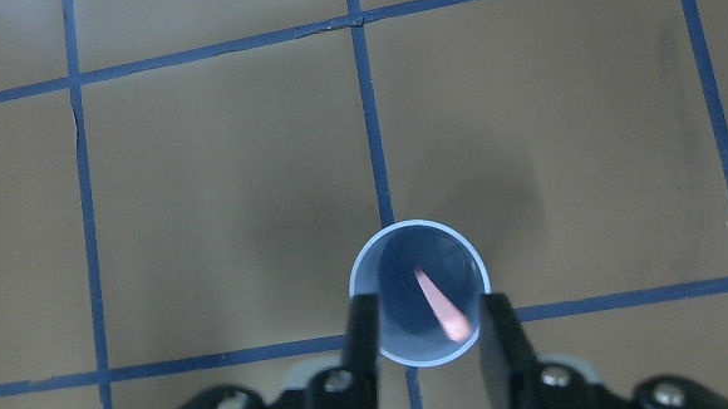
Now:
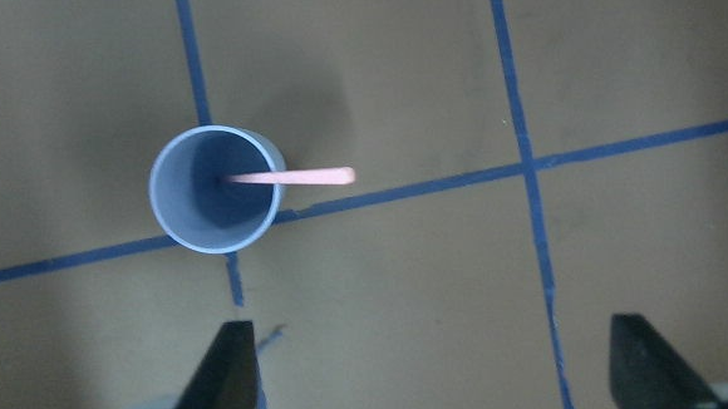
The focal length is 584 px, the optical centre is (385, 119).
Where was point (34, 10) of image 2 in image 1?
[224, 98]
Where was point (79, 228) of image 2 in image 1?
[253, 322]
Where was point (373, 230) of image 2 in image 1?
[571, 344]
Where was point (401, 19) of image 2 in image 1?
[599, 106]
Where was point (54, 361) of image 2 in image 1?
out of view
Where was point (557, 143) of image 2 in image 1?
out of view
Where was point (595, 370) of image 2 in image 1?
out of view
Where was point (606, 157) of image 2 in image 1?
out of view
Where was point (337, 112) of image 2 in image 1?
[528, 206]
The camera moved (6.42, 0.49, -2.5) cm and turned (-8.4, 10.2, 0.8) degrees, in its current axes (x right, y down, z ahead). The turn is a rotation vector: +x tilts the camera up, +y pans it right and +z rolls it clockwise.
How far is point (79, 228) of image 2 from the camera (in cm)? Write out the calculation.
In image 1: (253, 322)
Lens distortion: small
With the camera's turn undone = (253, 322) rotated by (8.4, -10.2, -0.8) degrees = (148, 241)
Parallax in x = 148 - 79 = 69 px
Pixels from centre = 148 - 385 = -237 px
Depth = (focal length * move right - pixels from centre * move ahead) / parallax = (584 * 6.42 - (-237) * (-2.5)) / 69 = (3749.28 - 592.5) / 69 = 3156.78 / 69 = 45.8 cm
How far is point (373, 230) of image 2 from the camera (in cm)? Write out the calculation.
In image 1: (571, 344)
Lens distortion: small
With the camera's turn undone = (571, 344) rotated by (8.4, -10.2, -0.8) degrees = (458, 242)
Parallax in x = 458 - 373 = 85 px
Pixels from centre = 458 - 385 = 73 px
Depth = (focal length * move right - pixels from centre * move ahead) / parallax = (584 * 6.42 - 73 * (-2.5)) / 85 = (3749.28 - (-182.5)) / 85 = 3931.78 / 85 = 46.3 cm
